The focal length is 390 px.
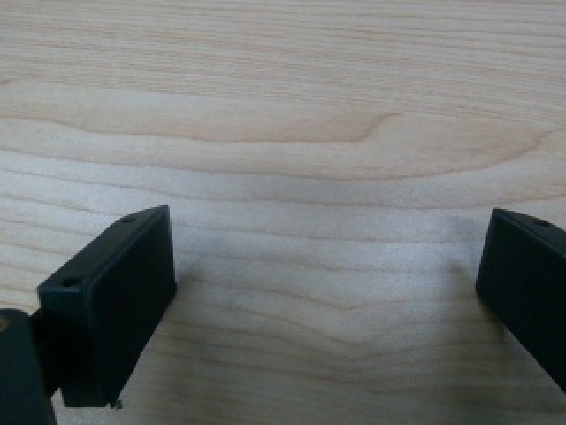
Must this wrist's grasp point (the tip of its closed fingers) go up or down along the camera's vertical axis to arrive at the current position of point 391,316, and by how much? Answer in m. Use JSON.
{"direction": "down", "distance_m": 0.027}

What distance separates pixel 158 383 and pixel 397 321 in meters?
0.075

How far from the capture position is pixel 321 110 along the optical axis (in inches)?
6.02

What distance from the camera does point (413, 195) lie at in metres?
0.138

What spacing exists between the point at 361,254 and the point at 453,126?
0.065 metres

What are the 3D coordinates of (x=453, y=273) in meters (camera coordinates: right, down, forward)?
(0.057, 0.020, 0.127)

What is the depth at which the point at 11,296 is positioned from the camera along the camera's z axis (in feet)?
0.417

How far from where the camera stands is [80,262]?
71 mm

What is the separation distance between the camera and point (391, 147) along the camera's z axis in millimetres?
146

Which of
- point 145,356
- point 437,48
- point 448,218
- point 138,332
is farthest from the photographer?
point 437,48

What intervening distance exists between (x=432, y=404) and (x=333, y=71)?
12.8 centimetres

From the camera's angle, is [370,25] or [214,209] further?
[370,25]

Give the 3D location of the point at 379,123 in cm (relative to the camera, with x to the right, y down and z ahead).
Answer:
(3.8, -3.5, 15.0)

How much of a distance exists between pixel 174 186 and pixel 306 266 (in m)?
0.056

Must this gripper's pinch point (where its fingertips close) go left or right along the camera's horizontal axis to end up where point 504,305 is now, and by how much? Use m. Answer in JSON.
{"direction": "right", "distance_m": 0.042}

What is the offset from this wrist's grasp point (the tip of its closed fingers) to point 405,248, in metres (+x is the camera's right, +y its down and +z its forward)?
(0.032, 0.006, 0.018)

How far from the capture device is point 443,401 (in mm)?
113

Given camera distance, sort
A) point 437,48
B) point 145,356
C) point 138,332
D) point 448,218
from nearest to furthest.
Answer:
1. point 138,332
2. point 145,356
3. point 448,218
4. point 437,48

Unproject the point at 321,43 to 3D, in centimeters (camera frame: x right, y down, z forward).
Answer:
(1.7, -7.4, 16.7)

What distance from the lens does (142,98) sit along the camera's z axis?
157 millimetres

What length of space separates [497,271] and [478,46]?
0.387ft

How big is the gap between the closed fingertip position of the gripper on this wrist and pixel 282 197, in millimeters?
31

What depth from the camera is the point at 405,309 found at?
123 mm

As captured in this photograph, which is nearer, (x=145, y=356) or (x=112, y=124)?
(x=145, y=356)

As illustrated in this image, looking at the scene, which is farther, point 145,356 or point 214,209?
point 214,209

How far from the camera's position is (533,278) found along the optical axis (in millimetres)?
80

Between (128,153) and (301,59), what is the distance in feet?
0.266
